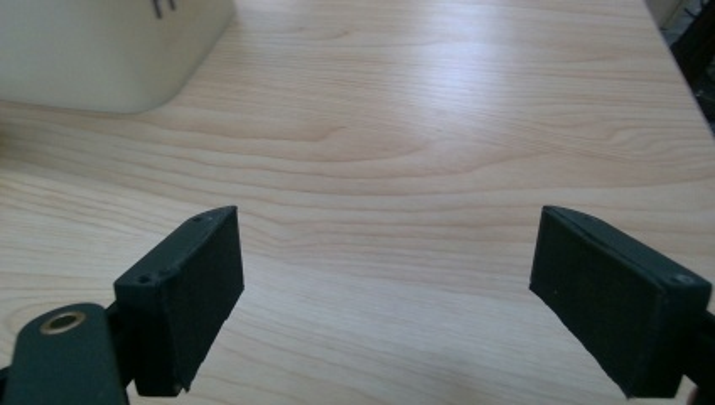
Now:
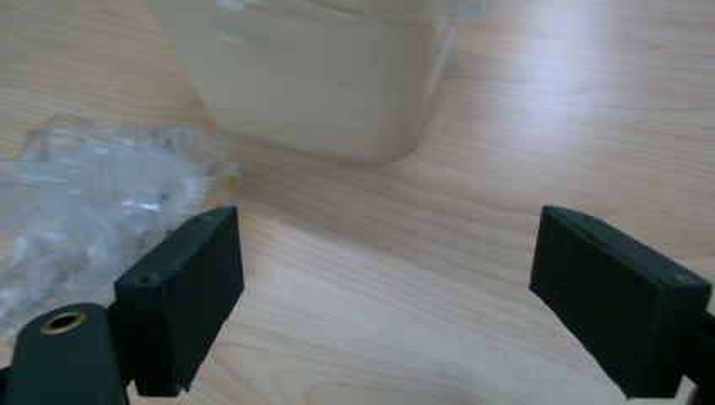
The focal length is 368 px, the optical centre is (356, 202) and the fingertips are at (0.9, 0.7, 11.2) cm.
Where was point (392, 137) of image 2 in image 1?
[135, 83]
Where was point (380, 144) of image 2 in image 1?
[127, 91]
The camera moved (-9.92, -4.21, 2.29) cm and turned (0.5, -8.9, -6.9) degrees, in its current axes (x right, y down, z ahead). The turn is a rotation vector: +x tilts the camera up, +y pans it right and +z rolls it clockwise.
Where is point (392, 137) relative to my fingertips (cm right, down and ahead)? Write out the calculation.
In image 1: (135, 83)
Lens distortion: small
Corrected for the turn = (135, 83) rotated by (-0.5, 8.9, 6.9) degrees = (221, 74)
Disparity in x = 221 − 392 = -171 px
Pixels from centre = 221 − 356 = -135 px
Depth = (focal length × move right − pixels from centre × move ahead) ÷ disparity = (368 × (-9.92) − (-135) × 2.29) ÷ (-171) = (-3650.56 − (-309.15)) ÷ (-171) = -3341.41 ÷ (-171) = 19.5 cm
Right of the camera = (x − centre x) × depth ÷ focal length = (392 − 356) × 19.5 ÷ 368 = 1.9 cm
Down from the camera = (y − centre y) × depth ÷ focal length = (137 − 202) × 19.5 ÷ 368 = -3.4 cm
Offset = (right, down, depth) − fingertips = (1.9, -3.4, 19.5) − (0.9, 0.7, 11.2) = (1.0, -4.1, 8.3) cm
Between the fingers? no
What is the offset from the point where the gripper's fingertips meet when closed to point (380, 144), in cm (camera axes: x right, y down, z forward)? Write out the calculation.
In image 1: (127, 91)
Lens distortion: small
Corrected for the turn = (127, 91) rotated by (-0.5, 8.9, 6.9) degrees = (213, 81)
Disparity in x = 213 − 380 = -167 px
Pixels from centre = 213 − 356 = -143 px
Depth = (focal length × move right − pixels from centre × move ahead) ÷ disparity = (368 × (-9.92) − (-143) × 2.29) ÷ (-167) = (-3650.56 − (-327.47)) ÷ (-167) = -3323.09 ÷ (-167) = 19.9 cm
Right of the camera = (x − centre x) × depth ÷ focal length = (380 − 356) × 19.9 ÷ 368 = 1.3 cm
Down from the camera = (y − centre y) × depth ÷ focal length = (144 − 202) × 19.9 ÷ 368 = -3.1 cm
Offset = (right, down, depth) − fingertips = (1.3, -3.1, 19.9) − (0.9, 0.7, 11.2) = (0.4, -3.8, 8.7) cm
Between the fingers? no
